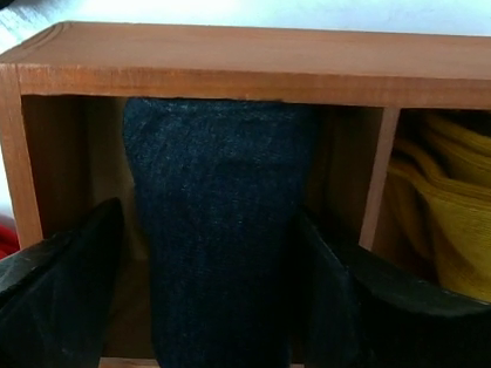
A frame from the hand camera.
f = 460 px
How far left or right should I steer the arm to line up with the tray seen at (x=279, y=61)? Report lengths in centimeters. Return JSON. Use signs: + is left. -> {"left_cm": -1.9}
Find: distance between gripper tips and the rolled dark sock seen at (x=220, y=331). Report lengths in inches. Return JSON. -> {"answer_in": 1.7}
